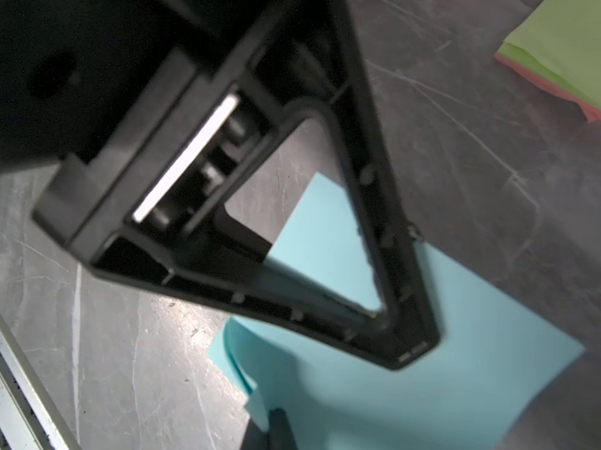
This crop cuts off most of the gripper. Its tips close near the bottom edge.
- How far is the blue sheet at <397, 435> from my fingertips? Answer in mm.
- 38 mm
